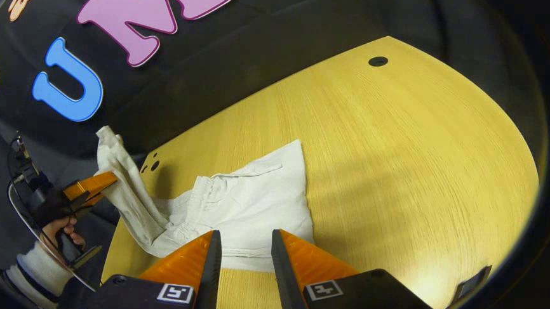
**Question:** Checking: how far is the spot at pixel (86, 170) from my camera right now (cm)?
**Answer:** 74.8cm

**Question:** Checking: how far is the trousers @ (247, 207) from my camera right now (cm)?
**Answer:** 35.5cm

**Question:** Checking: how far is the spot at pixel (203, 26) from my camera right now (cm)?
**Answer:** 44.4cm

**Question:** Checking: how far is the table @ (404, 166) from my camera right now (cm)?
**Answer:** 28.8cm

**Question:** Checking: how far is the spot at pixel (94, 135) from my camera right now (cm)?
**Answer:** 63.9cm

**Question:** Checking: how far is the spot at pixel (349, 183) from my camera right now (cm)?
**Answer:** 32.4cm

